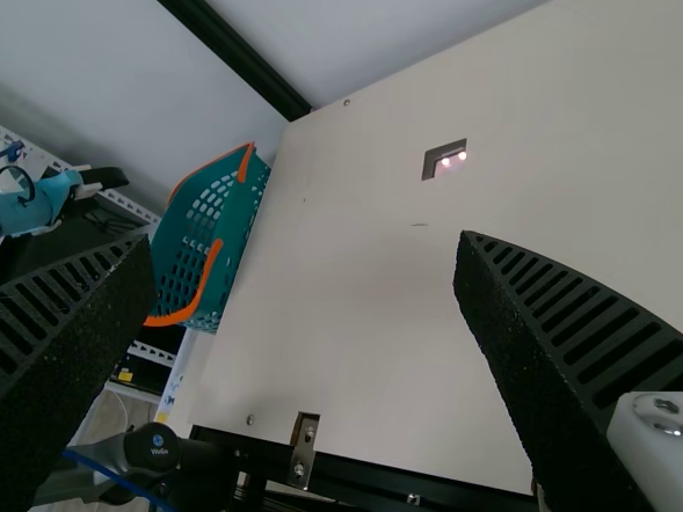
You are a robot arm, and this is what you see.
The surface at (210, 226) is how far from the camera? 105.3 centimeters
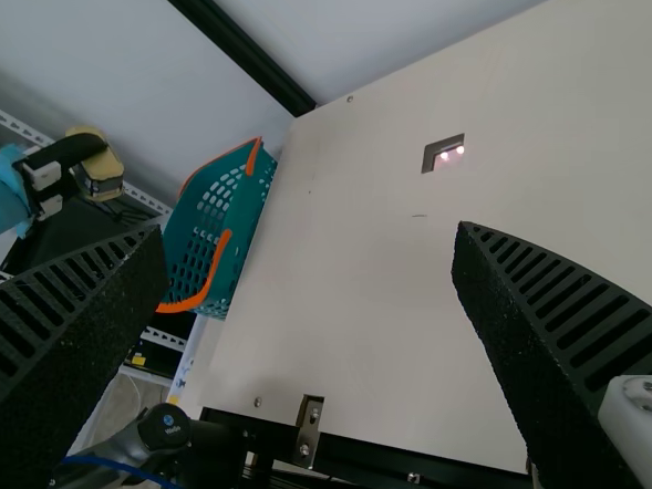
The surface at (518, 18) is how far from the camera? 61.6 centimeters
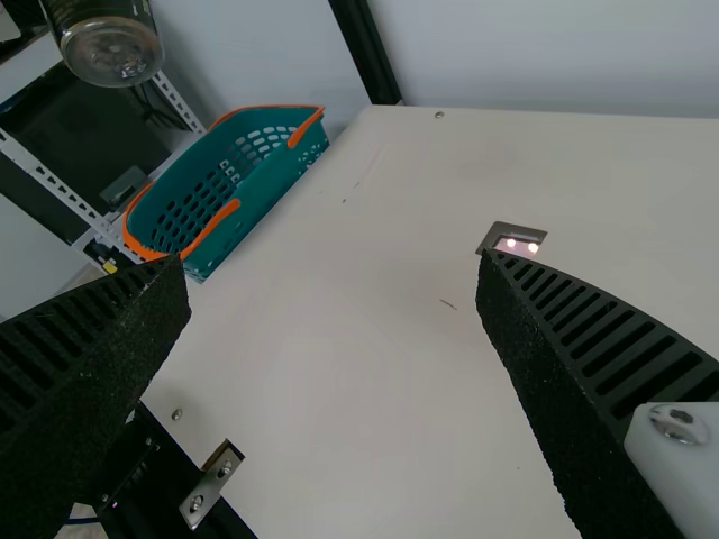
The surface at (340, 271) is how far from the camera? 56.0 centimeters
